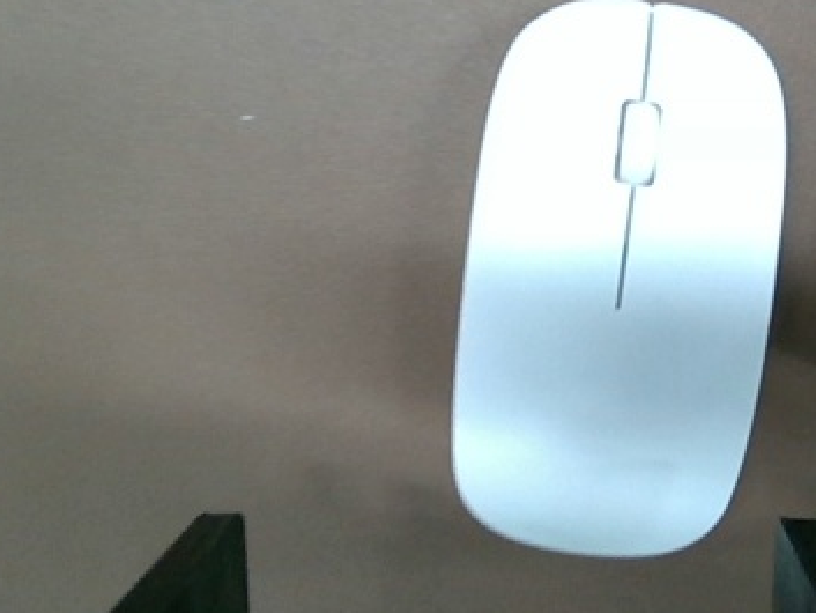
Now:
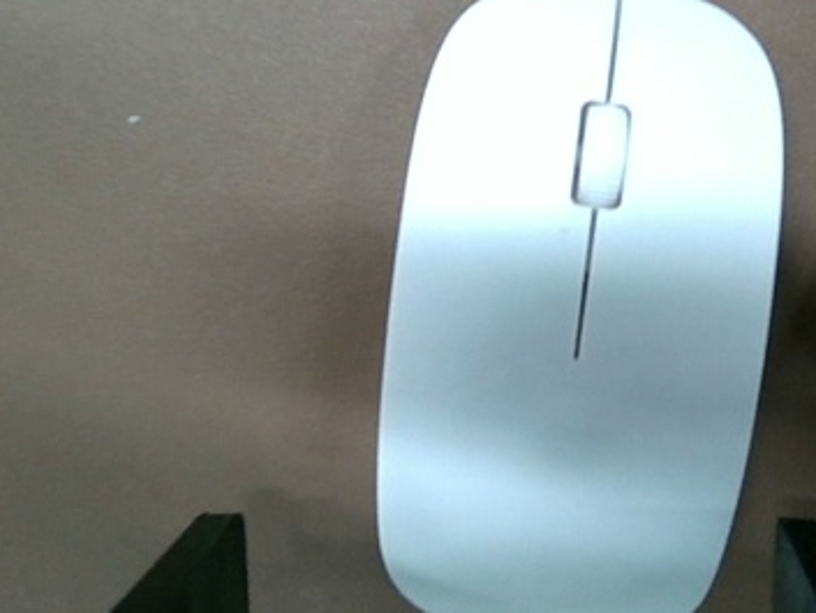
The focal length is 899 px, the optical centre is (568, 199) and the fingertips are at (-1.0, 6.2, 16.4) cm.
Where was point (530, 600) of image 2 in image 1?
[577, 525]
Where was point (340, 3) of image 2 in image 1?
[419, 21]
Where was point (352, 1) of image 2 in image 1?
[429, 19]
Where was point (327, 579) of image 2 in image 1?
[403, 531]
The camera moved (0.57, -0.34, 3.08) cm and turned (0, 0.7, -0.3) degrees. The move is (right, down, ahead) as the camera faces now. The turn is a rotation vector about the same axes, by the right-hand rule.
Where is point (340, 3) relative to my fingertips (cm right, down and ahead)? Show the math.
Same point in image 1: (419, 21)
Lens distortion: small
With the camera's turn undone = (419, 21) rotated by (0, -0.7, 0.3) degrees = (409, 20)
Shift in x = 409 - 340 = 69 px
Pixels from centre = 409 - 568 = -159 px
Depth = (focal length * move right - pixels from centre * move ahead) / shift = (899 * 0.57 - (-159) * 3.08) / 69 = (512.43 - (-489.72)) / 69 = 1002.15 / 69 = 14.5 cm
Right of the camera = (x - centre x) * depth / focal length = (340 - 568) * 14.5 / 899 = -3.7 cm
Down from the camera = (y - centre y) * depth / focal length = (3 - 199) * 14.5 / 899 = -3.2 cm
From the fingertips = (right, down, depth) - fingertips = (-3.7, -3.2, 14.5) - (-1.0, 6.2, 16.4) = (-2.7, -9.4, -1.9) cm
Would the fingertips close on that exact spot? no
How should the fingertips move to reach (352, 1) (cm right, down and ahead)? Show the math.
Same point in image 1: (429, 19)
Lens distortion: small
With the camera's turn undone = (429, 19) rotated by (0, -0.7, 0.3) degrees = (419, 18)
Shift in x = 419 - 352 = 67 px
Pixels from centre = 419 - 568 = -149 px
Depth = (focal length * move right - pixels from centre * move ahead) / shift = (899 * 0.57 - (-149) * 3.08) / 67 = (512.43 - (-458.92)) / 67 = 971.35 / 67 = 14.5 cm
Right of the camera = (x - centre x) * depth / focal length = (352 - 568) * 14.5 / 899 = -3.5 cm
Down from the camera = (y - centre y) * depth / focal length = (1 - 199) * 14.5 / 899 = -3.2 cm
From the fingertips = (right, down, depth) - fingertips = (-3.5, -3.2, 14.5) - (-1.0, 6.2, 16.4) = (-2.5, -9.4, -1.9) cm
Would the fingertips close on that exact spot? no
